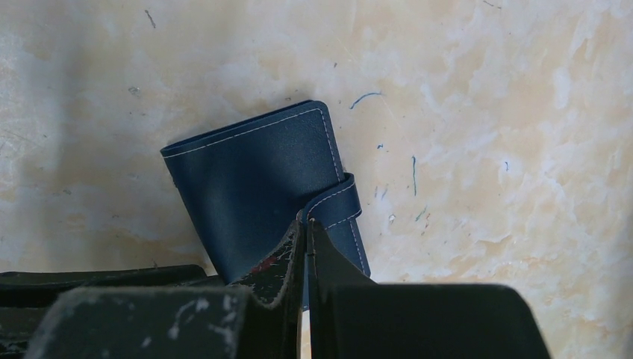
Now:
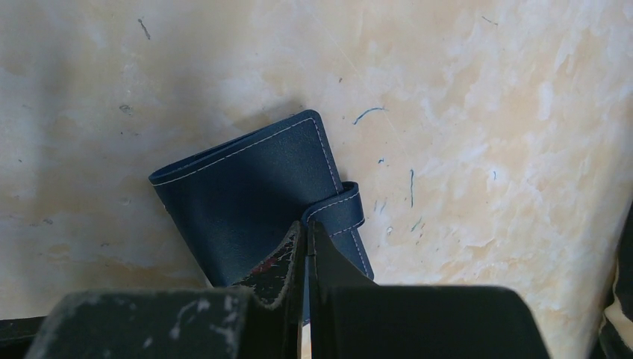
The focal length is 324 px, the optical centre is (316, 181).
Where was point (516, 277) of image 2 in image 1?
[539, 279]
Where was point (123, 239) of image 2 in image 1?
[131, 212]
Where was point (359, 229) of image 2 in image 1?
[358, 219]
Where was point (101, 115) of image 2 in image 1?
[113, 96]
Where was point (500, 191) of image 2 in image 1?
[514, 183]
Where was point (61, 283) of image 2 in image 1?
[77, 249]
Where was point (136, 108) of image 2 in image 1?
[143, 90]
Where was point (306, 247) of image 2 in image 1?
on the gripper
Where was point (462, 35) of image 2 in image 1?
[462, 20]
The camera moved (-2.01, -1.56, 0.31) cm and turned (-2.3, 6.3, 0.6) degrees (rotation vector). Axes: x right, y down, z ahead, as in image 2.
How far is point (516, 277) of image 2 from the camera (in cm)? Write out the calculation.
Same point in image 1: (539, 279)
Lens distortion: small
Corrected for the turn = (539, 279) rotated by (2.3, -6.3, -0.6) degrees = (489, 257)
Parallax in x = 489 − 516 = -27 px
Pixels from centre = 489 − 316 = 173 px
Depth = (focal length × move right − pixels from centre × move ahead) ÷ parallax = (324 × (-2.01) − 173 × 0.31) ÷ (-27) = (-651.24 − 53.63) ÷ (-27) = -704.87 ÷ (-27) = 26.1 cm
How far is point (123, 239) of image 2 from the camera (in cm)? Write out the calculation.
Same point in image 1: (131, 212)
Lens distortion: small
Corrected for the turn = (131, 212) rotated by (2.3, -6.3, -0.6) degrees = (81, 203)
Parallax in x = 81 − 123 = -42 px
Pixels from centre = 81 − 316 = -235 px
Depth = (focal length × move right − pixels from centre × move ahead) ÷ parallax = (324 × (-2.01) − (-235) × 0.31) ÷ (-42) = (-651.24 − (-72.85)) ÷ (-42) = -578.39 ÷ (-42) = 13.8 cm
